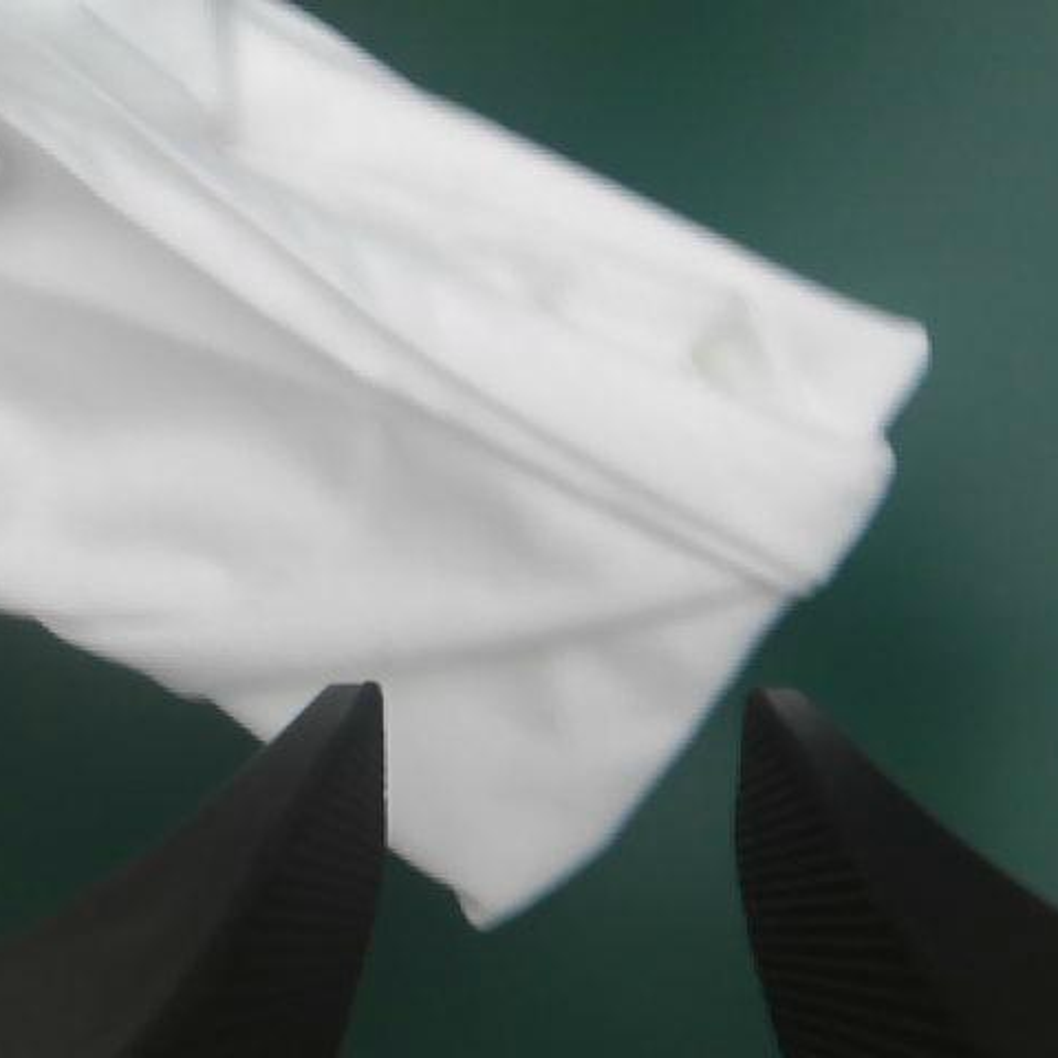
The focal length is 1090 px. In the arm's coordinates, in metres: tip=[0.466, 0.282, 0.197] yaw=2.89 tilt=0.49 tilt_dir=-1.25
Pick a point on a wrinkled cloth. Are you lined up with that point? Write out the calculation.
Wrinkled cloth: at (265, 375)
Where the gripper would land: (690, 660)
Error right in the picture ≈ -0.093 m
Error up in the picture ≈ 0.058 m
Picture right, in the arm's axes = (cos(yaw), sin(yaw)) = (cos(2.89), sin(2.89)) = (-0.969, 0.249)
Picture up, in the arm's axes = (-sin(yaw), cos(yaw)) = (-0.249, -0.969)
Move = error right × picture right + error up × picture up = -0.093 × (-0.969, 0.249) + 0.058 × (-0.249, -0.969) = (0.076, -0.079) m
New position = tip + move = (0.466, 0.282) + (0.076, -0.079) = (0.542, 0.203) m
Length of the move = √(0.076² + (-0.079)²) = 0.110 m
Lined up (within 0.02 m)? 0.110 ≥ 0.02, so no
